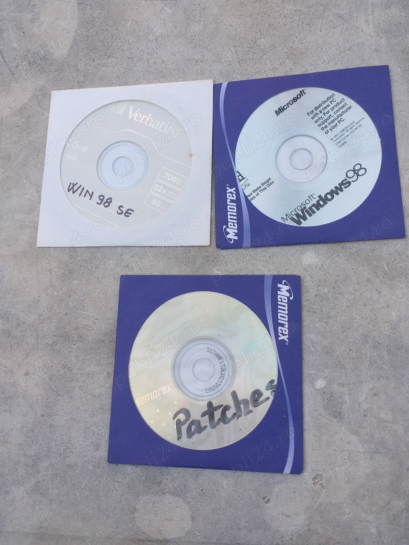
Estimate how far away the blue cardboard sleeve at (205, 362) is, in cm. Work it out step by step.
Edges: (205, 275), (205, 469)
Real span ≈ 12.7 cm
Span in the image = 469 - 275 = 194 px
Focal length ≈ 410 px
Distance from the camera = focal length × real span / span in the image = 410 × 12.7 / 194 = 26.8 cm
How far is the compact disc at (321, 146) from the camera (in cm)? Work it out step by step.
Edges: (213, 157), (397, 157)
Real span ≈ 12.7 cm
Span in the image = 397 - 213 = 184 px
Distance from the camera = focal length × real span / span in the image = 410 × 12.7 / 184 = 28.3 cm
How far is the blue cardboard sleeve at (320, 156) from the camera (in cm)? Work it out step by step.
Edges: (214, 156), (397, 156)
Real span ≈ 12.7 cm
Span in the image = 397 - 214 = 183 px
Distance from the camera = focal length × real span / span in the image = 410 × 12.7 / 183 = 28.5 cm
